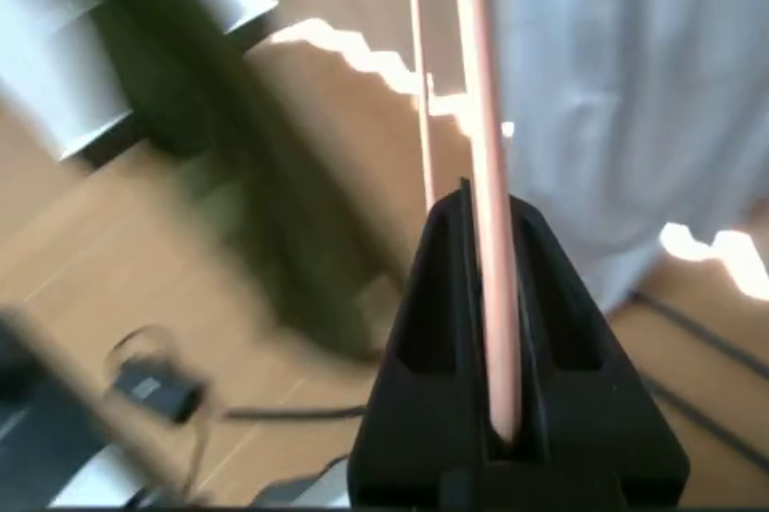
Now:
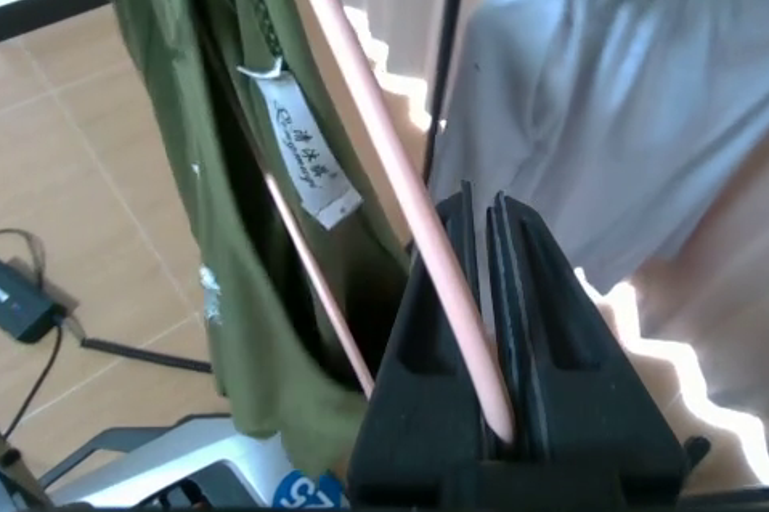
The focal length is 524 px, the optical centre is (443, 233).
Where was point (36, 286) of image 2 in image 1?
[176, 372]
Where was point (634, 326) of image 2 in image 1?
[758, 269]
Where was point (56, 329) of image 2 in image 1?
[202, 407]
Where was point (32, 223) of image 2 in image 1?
[161, 317]
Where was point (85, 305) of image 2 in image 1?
[221, 379]
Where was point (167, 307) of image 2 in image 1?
[291, 364]
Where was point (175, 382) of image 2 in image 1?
[315, 432]
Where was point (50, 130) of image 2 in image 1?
[155, 233]
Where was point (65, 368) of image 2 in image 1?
[216, 441]
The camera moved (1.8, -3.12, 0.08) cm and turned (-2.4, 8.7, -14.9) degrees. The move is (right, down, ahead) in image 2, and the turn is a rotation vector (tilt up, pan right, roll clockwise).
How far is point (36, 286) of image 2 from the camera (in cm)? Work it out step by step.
Same point in image 1: (176, 372)
Lens distortion: small
Corrected for the turn = (176, 372) rotated by (2.4, -8.7, 14.9) degrees = (42, 271)
Shift in y = 271 - 286 = -15 px
Pixels from centre = 271 - 233 = 38 px
Depth = (focal length × move down - pixels from centre × move ahead) / shift = (524 × (-3.12) - 38 × 0.08) / (-15) = (-1634.88 - 3.04) / (-15) = -1637.92 / (-15) = 109.2 cm
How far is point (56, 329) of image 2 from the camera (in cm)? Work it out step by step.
Same point in image 1: (202, 407)
Lens distortion: small
Corrected for the turn = (202, 407) rotated by (2.4, -8.7, 14.9) degrees = (63, 314)
Shift in y = 314 - 329 = -15 px
Pixels from centre = 314 - 233 = 81 px
Depth = (focal length × move down - pixels from centre × move ahead) / shift = (524 × (-3.12) - 81 × 0.08) / (-15) = (-1634.88 - 6.48) / (-15) = -1641.36 / (-15) = 109.4 cm
